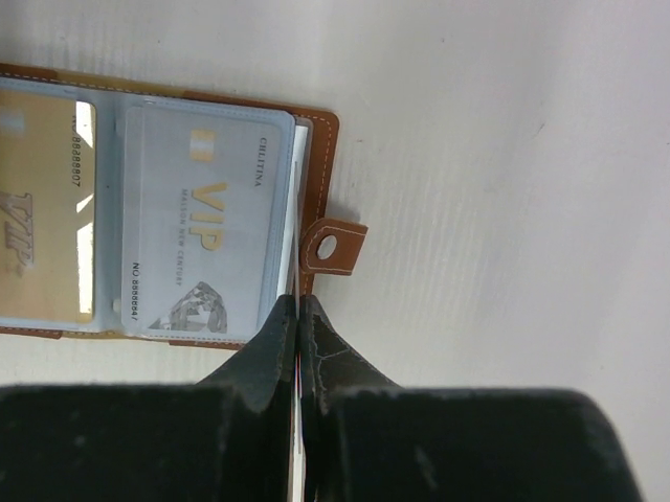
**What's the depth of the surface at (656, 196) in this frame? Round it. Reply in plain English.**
It's roughly 22cm from the lens.

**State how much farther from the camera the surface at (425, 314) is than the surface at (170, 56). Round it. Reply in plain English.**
It's 5cm deeper.

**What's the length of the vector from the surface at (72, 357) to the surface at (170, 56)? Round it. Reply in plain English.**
The distance is about 13cm.

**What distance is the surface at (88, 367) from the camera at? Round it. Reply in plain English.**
Its depth is about 19cm.

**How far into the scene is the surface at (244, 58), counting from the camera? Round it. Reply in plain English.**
Maybe 16cm.

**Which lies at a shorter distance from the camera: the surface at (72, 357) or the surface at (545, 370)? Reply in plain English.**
The surface at (72, 357).

